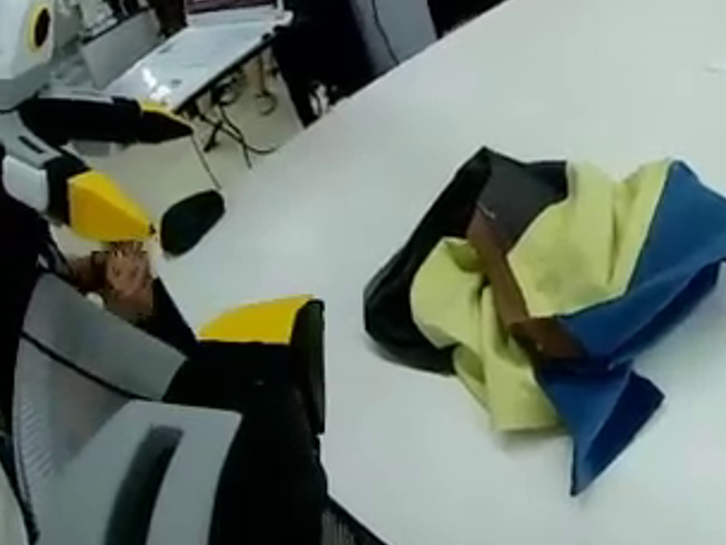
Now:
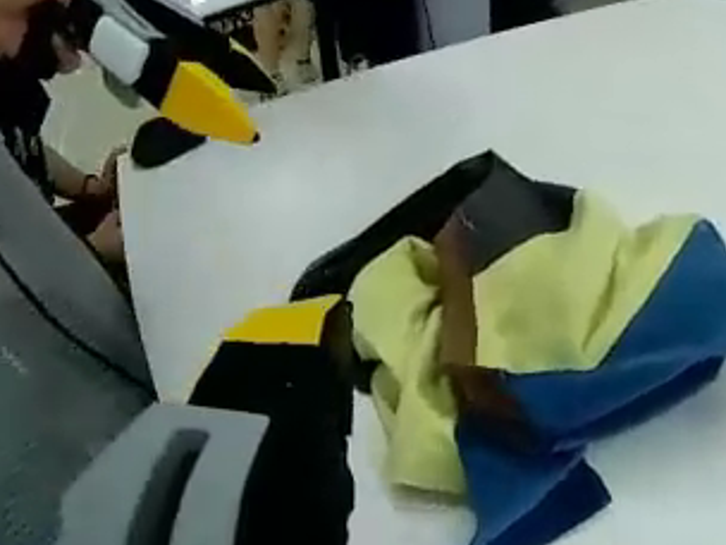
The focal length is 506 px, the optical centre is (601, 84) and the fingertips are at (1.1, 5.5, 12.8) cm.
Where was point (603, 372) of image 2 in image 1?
[630, 297]
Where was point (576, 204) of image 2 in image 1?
[569, 173]
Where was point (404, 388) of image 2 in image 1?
[484, 356]
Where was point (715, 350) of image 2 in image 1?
[709, 259]
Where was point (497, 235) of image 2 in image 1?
[515, 216]
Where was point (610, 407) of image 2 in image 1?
[642, 324]
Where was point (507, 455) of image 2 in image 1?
[578, 382]
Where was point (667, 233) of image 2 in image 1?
[649, 178]
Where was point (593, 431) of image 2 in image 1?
[634, 345]
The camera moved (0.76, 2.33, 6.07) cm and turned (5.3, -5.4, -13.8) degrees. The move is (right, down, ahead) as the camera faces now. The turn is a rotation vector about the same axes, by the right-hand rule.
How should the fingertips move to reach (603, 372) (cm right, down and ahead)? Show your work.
In image 1: (630, 297)
Lens distortion: too large to triangulate
Estimated depth ≈ 17.7 cm
Right of the camera ≈ 0.1 cm
Down from the camera ≈ 11.4 cm
Offset = (right, down, depth) - fingertips = (0.1, 11.4, 17.7) - (1.1, 5.5, 12.8) = (-1.0, 5.9, 4.9) cm
Between the fingers? no
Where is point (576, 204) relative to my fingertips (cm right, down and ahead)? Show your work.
In image 1: (569, 173)
Lens distortion: too large to triangulate
Estimated depth ≈ 32.6 cm
Right of the camera ≈ -1.7 cm
Down from the camera ≈ 7.9 cm
Offset = (right, down, depth) - fingertips = (-1.7, 7.9, 32.6) - (1.1, 5.5, 12.8) = (-2.8, 2.4, 19.8) cm
Between the fingers? no
